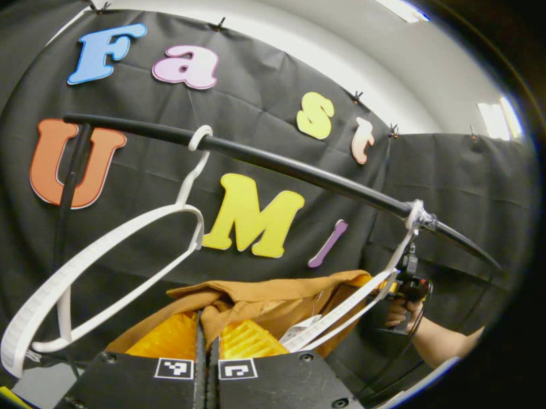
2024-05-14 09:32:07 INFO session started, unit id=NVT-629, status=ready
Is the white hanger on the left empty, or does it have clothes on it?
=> The white hanger on the left is empty.
Give me the depth of the point at (254, 171). Answer in m. Number only.
=> 0.650
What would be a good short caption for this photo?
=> Gripper reaching toward a garment on a rack
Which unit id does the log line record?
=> NVT-629
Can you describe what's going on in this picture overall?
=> A gripper with yellow fingers and black-and-white square markers is close to a brown garment near a black clothes rail with white hangers. Behind it, colourful letters are fixed to black fabric. A person's hand holding a dark device is visible on the right.
Would you say the black rail @ (291, 167) sits under 0.08 m away from the camera? True or false?
=> false
